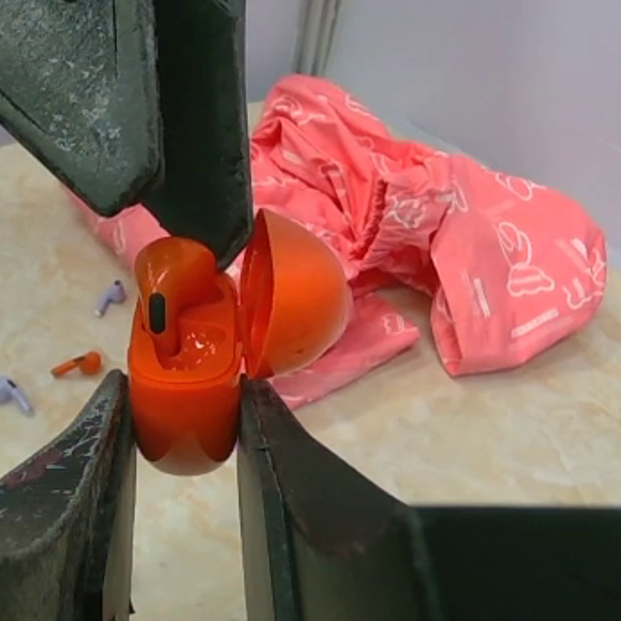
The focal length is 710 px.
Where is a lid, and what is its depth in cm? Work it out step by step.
Location: (291, 295)
Opposite edges: (239, 293), (350, 293)
Apparent size = 350 − 239 = 111 px
True size ≈ 2.0 cm
Distance = focal length × true size ÷ apparent size = 710 × 2.0 ÷ 111 = 12.8 cm
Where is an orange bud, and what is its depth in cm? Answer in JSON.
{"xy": [164, 295], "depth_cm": 12.2}
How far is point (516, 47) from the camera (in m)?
0.674
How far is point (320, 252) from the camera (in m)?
0.128
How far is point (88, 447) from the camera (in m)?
0.102
